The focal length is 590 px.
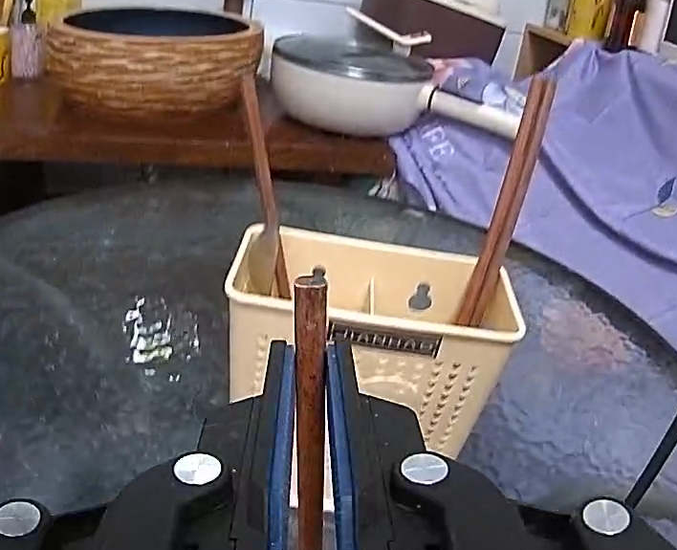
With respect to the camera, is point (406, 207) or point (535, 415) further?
point (406, 207)

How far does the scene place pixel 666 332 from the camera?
0.773m

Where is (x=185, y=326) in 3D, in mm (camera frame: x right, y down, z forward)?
(-128, 45, 485)

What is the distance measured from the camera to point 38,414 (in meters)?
0.368

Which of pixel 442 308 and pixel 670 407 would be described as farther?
pixel 670 407

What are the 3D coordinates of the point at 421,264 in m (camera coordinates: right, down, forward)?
(0.046, -0.006, 0.328)

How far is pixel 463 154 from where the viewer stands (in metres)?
0.949

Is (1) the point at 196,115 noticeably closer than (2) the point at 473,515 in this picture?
No

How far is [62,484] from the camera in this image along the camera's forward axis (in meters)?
0.324

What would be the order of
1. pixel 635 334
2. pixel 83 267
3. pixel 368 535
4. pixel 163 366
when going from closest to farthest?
pixel 368 535 → pixel 163 366 → pixel 83 267 → pixel 635 334

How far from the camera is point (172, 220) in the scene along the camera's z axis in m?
0.638

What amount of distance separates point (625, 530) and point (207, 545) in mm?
56

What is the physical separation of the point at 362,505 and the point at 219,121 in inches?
36.11

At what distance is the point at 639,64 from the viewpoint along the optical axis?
1.013 meters

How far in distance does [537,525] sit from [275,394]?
0.052 metres

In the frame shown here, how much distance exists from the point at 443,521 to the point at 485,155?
92.3cm

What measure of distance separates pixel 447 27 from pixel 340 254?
0.894m

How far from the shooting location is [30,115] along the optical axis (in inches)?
33.48

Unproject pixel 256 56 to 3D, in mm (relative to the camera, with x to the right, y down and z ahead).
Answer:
(-137, -366, 936)

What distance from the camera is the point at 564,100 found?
43.44 inches

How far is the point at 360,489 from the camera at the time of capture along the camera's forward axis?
0.264ft

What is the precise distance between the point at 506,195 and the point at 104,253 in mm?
407

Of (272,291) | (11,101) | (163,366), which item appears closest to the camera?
(272,291)
